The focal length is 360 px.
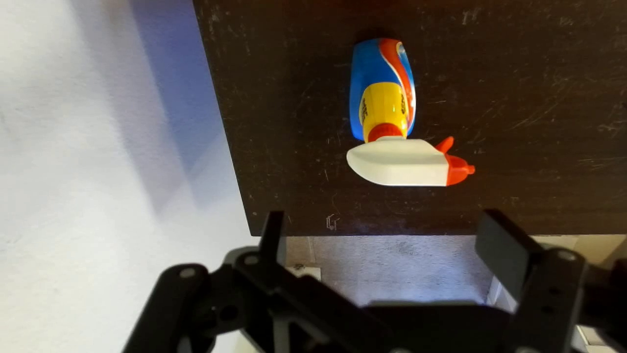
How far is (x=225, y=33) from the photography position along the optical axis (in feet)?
1.626

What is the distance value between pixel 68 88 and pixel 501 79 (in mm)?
612

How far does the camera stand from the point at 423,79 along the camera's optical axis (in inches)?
19.66

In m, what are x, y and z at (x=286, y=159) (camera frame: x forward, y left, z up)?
(0.599, 0.050, 0.033)

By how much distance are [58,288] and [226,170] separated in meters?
0.458

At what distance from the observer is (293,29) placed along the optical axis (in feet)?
1.580

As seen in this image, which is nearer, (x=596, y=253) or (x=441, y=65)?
(x=441, y=65)

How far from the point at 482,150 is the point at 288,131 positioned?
0.300 m

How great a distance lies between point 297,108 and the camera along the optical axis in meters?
0.546

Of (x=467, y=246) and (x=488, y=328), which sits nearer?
(x=488, y=328)

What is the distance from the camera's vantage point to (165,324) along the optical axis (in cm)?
8.7

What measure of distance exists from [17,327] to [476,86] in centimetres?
71.9

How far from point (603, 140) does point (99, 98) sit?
2.504 ft

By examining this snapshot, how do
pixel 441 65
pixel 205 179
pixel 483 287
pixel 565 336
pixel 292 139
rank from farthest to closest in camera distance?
pixel 483 287 → pixel 205 179 → pixel 292 139 → pixel 441 65 → pixel 565 336

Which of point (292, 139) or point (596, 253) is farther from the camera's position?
point (596, 253)

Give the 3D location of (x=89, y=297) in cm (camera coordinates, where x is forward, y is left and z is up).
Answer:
(60.4, 38.0, -19.9)

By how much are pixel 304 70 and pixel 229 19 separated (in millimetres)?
121

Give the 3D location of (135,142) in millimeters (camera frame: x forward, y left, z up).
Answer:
(652, 328, 65)

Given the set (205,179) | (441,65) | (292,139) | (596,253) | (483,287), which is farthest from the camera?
(483,287)

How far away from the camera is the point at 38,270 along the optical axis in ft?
1.703

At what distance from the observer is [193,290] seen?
0.099m

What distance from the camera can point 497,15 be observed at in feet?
1.464

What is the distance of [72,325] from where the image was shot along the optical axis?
22.92 inches
